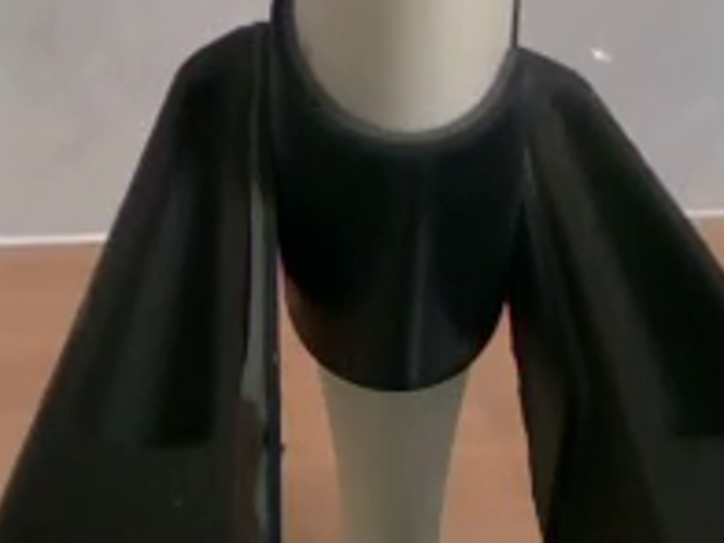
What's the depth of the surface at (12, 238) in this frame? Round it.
Approx. 76 centimeters
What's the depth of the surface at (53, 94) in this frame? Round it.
Approx. 70 centimeters
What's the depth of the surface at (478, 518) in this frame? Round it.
Approx. 59 centimeters
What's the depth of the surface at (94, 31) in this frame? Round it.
Approx. 69 centimeters
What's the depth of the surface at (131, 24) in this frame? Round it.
Approx. 69 centimeters
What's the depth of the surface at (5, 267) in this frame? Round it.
Approx. 69 centimeters
